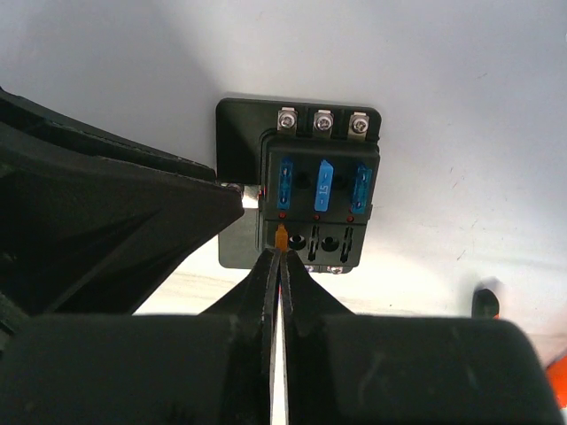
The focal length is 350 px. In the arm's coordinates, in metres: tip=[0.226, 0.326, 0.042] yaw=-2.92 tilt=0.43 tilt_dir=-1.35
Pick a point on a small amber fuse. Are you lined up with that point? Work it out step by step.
Small amber fuse: at (280, 234)
Where the gripper would land: (273, 247)
Gap right in the picture ≈ 0.003 m
Gap up in the picture ≈ 0.009 m
Picture right, in the arm's axes = (cos(yaw), sin(yaw)) = (cos(-2.92), sin(-2.92)) = (-0.976, -0.220)
Picture up, in the arm's axes = (-sin(yaw), cos(yaw)) = (0.220, -0.976)
Move = gap right · picture right + gap up · picture up = 0.003 · (-0.976, -0.220) + 0.009 · (0.220, -0.976) = (-0.001, -0.009) m
Goal = tip + move = (0.226, 0.326) + (-0.001, -0.009) = (0.225, 0.317) m
Length of the move = √((-0.001)² + (-0.009)²) = 0.009 m
Lined up (within 0.02 m)? 0.009 < 0.02, so yes
